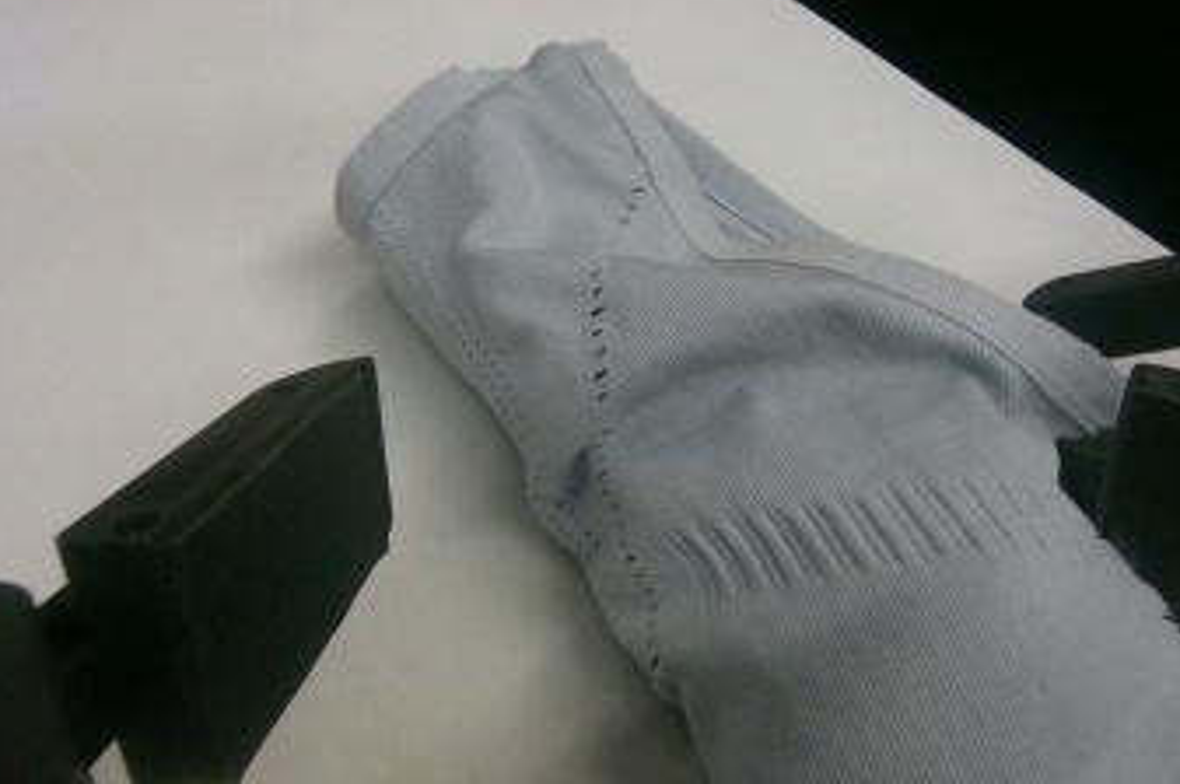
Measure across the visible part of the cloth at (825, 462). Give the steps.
Physical span ≈ 11.2 cm
Opposite edges: (602, 611), (1039, 320)
Span in the image = √((1039 − 602)² + (611 − 320)²) = 525 px
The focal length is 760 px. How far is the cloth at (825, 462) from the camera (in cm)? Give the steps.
Depth = focal length × physical span / span in the image = 760 × 11.2 / 525 = 16.2 cm
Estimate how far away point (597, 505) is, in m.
0.164
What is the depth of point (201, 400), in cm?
18.7
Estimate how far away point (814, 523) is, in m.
0.139
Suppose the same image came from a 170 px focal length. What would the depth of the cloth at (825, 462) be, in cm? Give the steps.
Depth = focal length × physical span / span in the image = 170 × 11.2 / 525 = 3.6 cm
